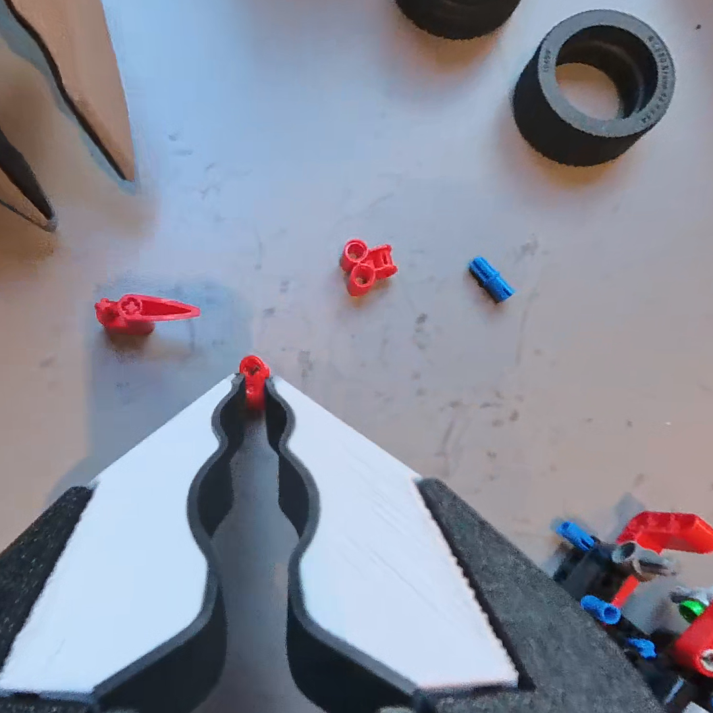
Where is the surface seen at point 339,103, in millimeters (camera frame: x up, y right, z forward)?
(79, -9, 188)

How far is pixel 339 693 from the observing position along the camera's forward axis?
66 millimetres

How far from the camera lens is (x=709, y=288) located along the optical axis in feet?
0.646

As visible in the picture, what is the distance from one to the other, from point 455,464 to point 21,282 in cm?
14.5

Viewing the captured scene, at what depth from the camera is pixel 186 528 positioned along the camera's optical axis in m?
0.079

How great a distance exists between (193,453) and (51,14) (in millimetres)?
106

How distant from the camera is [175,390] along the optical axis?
0.155 metres

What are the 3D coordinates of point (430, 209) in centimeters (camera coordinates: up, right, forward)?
(4.4, 2.0, 18.5)

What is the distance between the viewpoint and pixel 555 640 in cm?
7.1

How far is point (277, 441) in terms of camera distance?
5.12 inches

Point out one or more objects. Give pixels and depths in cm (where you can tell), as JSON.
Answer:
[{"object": "grey table", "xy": [415, 420], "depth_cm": 16.7}, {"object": "small red plastic connector", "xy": [253, 376]}]

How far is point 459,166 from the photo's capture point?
191mm

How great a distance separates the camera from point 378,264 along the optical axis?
17.1 centimetres
